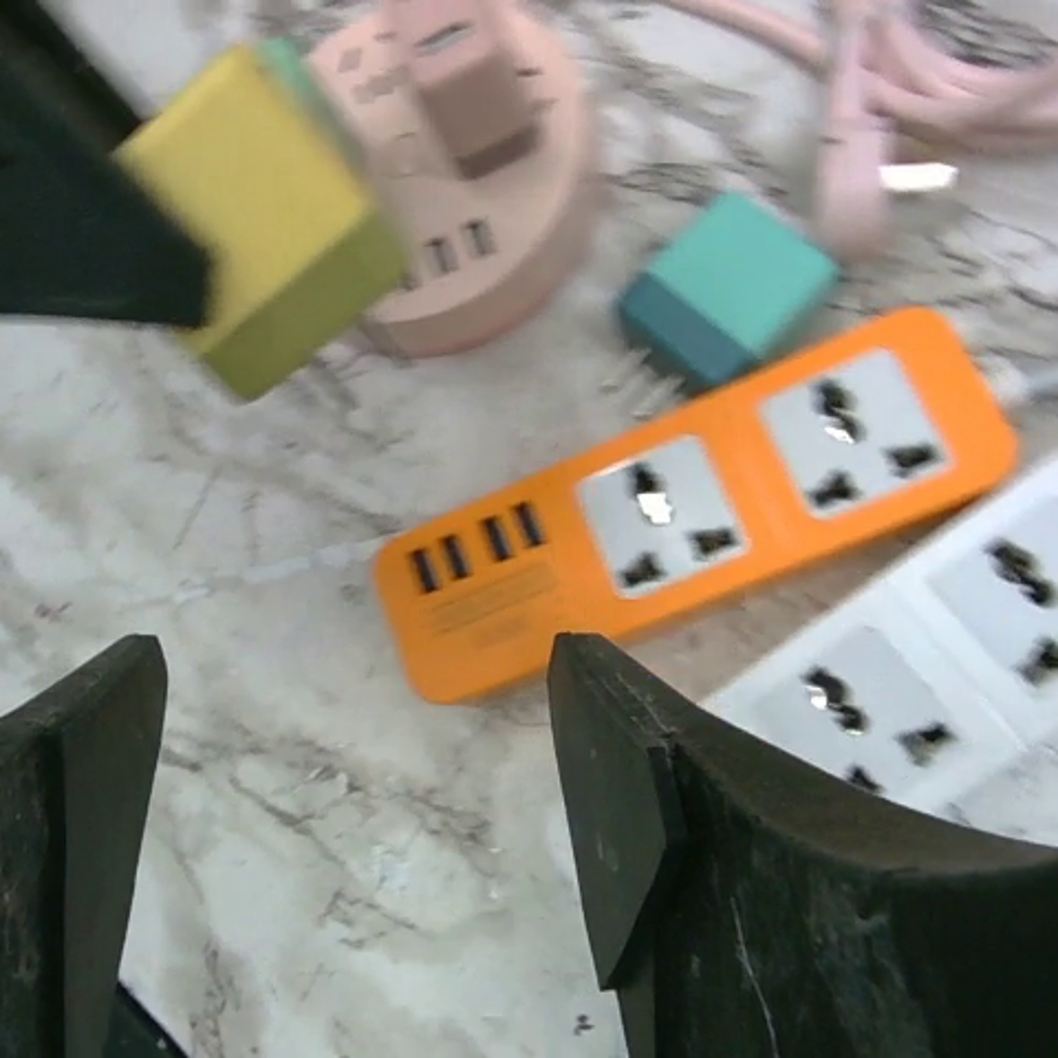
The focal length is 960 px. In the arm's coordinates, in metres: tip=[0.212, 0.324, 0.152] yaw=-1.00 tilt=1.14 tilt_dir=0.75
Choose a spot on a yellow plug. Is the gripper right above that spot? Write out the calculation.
Yellow plug: pixel (236, 164)
Going straight down, the gripper lands at: (550, 700)
Error right in the picture ≈ -0.011 m
Error up in the picture ≈ 0.074 m
Picture right, in the arm's axes = (cos(yaw), sin(yaw)) = (cos(-1.00), sin(-1.00)) = (0.540, -0.841)
Picture up, in the arm's axes = (-sin(yaw), cos(yaw)) = (0.841, 0.540)
Move = error right × picture right + error up × picture up = -0.011 × (0.540, -0.841) + 0.074 × (0.841, 0.540) = (0.056, 0.049) m
Target = tip + move = (0.212, 0.324) + (0.056, 0.049) = (0.268, 0.373) m
Distance to move = √(0.056² + 0.049²) = 0.074 m
Lined up (within 0.02 m)? 0.074 ≥ 0.02, so no
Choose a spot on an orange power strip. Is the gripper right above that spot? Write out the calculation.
Orange power strip: pixel (834, 450)
Going straight down, the gripper lands at: (550, 700)
Error right in the picture ≈ 0.078 m
Error up in the picture ≈ 0.055 m
Picture right, in the arm's axes = (cos(yaw), sin(yaw)) = (cos(-1.00), sin(-1.00)) = (0.540, -0.841)
Picture up, in the arm's axes = (-sin(yaw), cos(yaw)) = (0.841, 0.540)
Move = error right × picture right + error up × picture up = 0.078 × (0.540, -0.841) + 0.055 × (0.841, 0.540) = (0.088, -0.036) m
Target = tip + move = (0.212, 0.324) + (0.088, -0.036) = (0.300, 0.288) m
Distance to move = √(0.088² + (-0.036)²) = 0.095 m
Lined up (within 0.02 m)? 0.095 ≥ 0.02, so no
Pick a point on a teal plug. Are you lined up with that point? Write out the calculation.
Teal plug: pixel (724, 296)
Going straight down, the gripper lands at: (550, 700)
Error right in the picture ≈ 0.057 m
Error up in the picture ≈ 0.101 m
Picture right, in the arm's axes = (cos(yaw), sin(yaw)) = (cos(-1.00), sin(-1.00)) = (0.540, -0.841)
Picture up, in the arm's axes = (-sin(yaw), cos(yaw)) = (0.841, 0.540)
Move = error right × picture right + error up × picture up = 0.057 × (0.540, -0.841) + 0.101 × (0.841, 0.540) = (0.116, 0.007) m
Target = tip + move = (0.212, 0.324) + (0.116, 0.007) = (0.328, 0.331) m
Distance to move = √(0.116² + 0.007²) = 0.116 m
Lined up (within 0.02 m)? 0.116 ≥ 0.02, so no
